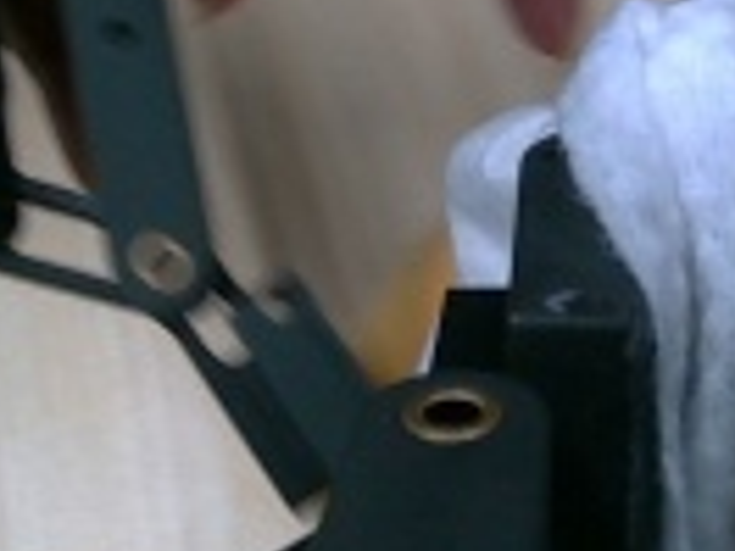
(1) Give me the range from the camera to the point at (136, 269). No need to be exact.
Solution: 0.14 meters
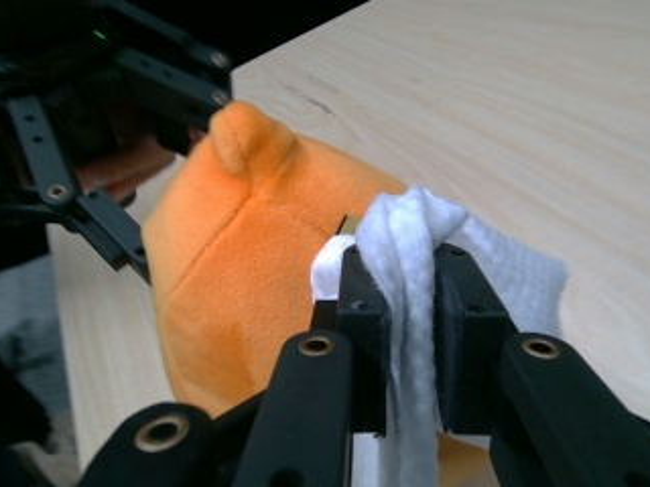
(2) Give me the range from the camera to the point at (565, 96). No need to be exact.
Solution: 0.32 meters
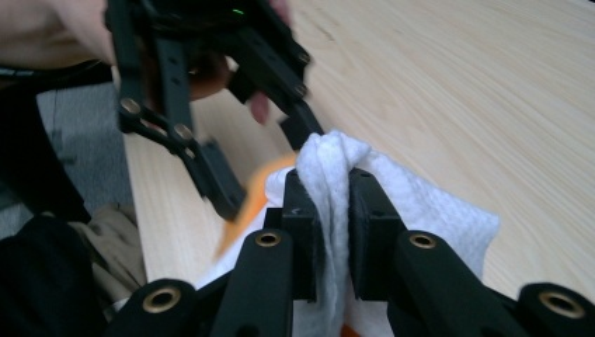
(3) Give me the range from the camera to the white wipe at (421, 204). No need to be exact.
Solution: 0.10 meters
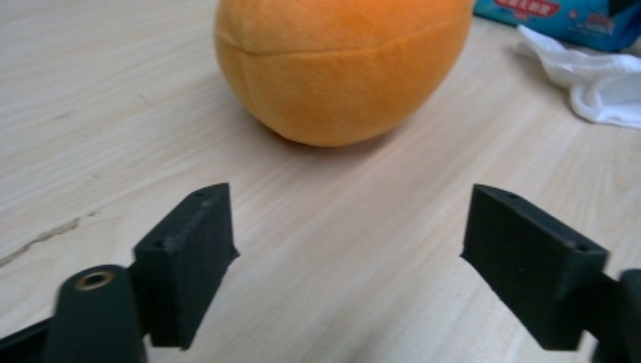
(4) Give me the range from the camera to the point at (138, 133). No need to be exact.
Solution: 0.20 meters
